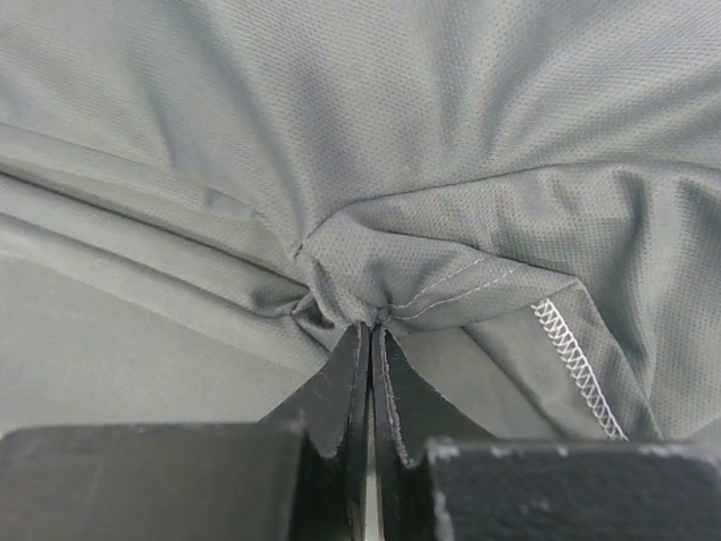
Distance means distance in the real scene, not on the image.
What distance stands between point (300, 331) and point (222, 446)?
13.6 cm

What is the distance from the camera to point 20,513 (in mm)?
31

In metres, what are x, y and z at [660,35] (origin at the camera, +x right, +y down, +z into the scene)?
(0.081, -0.064, 0.138)

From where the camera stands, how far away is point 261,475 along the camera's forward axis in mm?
32

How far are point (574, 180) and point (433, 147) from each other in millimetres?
42

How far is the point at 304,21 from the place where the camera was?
143mm

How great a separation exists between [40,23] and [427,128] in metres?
0.124

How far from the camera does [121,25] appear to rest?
15.8 cm

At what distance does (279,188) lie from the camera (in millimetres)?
159

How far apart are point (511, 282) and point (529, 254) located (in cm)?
1.1

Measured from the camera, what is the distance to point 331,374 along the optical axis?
0.105m

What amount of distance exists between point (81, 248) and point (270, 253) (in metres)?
0.067

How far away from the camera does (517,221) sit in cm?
15.1

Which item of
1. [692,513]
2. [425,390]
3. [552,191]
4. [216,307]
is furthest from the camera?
[216,307]

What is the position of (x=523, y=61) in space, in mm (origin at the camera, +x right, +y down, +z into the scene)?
(44, -57, 141)

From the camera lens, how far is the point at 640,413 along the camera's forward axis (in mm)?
163

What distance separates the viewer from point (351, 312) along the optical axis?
0.161 m

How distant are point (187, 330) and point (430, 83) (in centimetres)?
11.6

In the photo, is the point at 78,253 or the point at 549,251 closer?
the point at 549,251

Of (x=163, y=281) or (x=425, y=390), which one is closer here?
(x=425, y=390)

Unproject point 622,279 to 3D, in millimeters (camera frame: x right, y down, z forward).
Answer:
(80, 3, 156)

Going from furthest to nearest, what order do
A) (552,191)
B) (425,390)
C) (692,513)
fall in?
(552,191) > (425,390) > (692,513)
